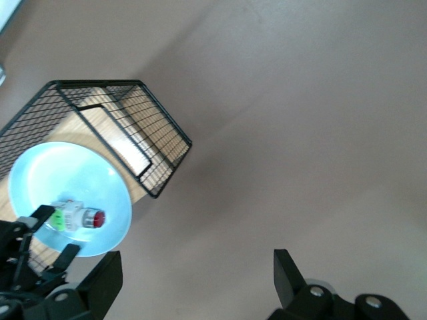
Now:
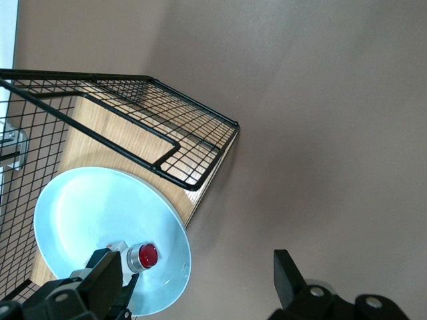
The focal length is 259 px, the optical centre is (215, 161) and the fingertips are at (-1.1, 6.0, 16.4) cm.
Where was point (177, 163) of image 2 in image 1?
[149, 176]
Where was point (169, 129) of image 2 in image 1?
[147, 144]
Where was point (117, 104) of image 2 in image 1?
[119, 117]
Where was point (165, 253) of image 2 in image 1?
[109, 220]
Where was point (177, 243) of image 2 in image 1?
[120, 216]
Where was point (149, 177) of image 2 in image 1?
[119, 166]
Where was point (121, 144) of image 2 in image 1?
[112, 143]
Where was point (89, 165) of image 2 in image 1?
[76, 141]
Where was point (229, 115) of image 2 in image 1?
[188, 133]
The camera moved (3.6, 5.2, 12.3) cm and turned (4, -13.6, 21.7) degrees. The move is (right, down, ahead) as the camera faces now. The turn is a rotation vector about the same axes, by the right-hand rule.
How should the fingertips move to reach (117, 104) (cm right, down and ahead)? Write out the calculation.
Same point in image 1: (119, 117)
Lens distortion: small
Corrected for the turn = (119, 117) rotated by (-4, 13.6, -21.7) degrees = (178, 162)
Shift in x = 178 - 117 = 61 px
Pixels from centre = 178 - 215 = -37 px
Depth = (focal length * move right - pixels from centre * move ahead) / shift = (259 * 3.6 - (-37) * 12.3) / 61 = (932.4 - (-455.1)) / 61 = 1387.5 / 61 = 22.7 cm
Right of the camera = (x - centre x) * depth / focal length = (117 - 215) * 22.7 / 259 = -8.6 cm
Down from the camera = (y - centre y) * depth / focal length = (104 - 161) * 22.7 / 259 = -5.0 cm
Offset = (right, down, depth) - fingertips = (-8.6, -5.0, 22.7) - (-1.1, 6.0, 16.4) = (-7.5, -11.0, 6.3) cm
Between the fingers? no
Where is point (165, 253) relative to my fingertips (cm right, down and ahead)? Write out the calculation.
Same point in image 1: (109, 220)
Lens distortion: small
Corrected for the turn = (109, 220) rotated by (-4, 13.6, -21.7) degrees = (204, 258)
Shift in x = 204 - 165 = 39 px
Pixels from centre = 204 - 215 = -11 px
Depth = (focal length * move right - pixels from centre * move ahead) / shift = (259 * 3.6 - (-11) * 12.3) / 39 = (932.4 - (-135.3)) / 39 = 1067.7 / 39 = 27.4 cm
Right of the camera ≈ -5.3 cm
Down from the camera ≈ 9.9 cm
Offset = (right, down, depth) - fingertips = (-5.3, 9.9, 27.4) - (-1.1, 6.0, 16.4) = (-4.2, 3.9, 11.0) cm
Between the fingers? no
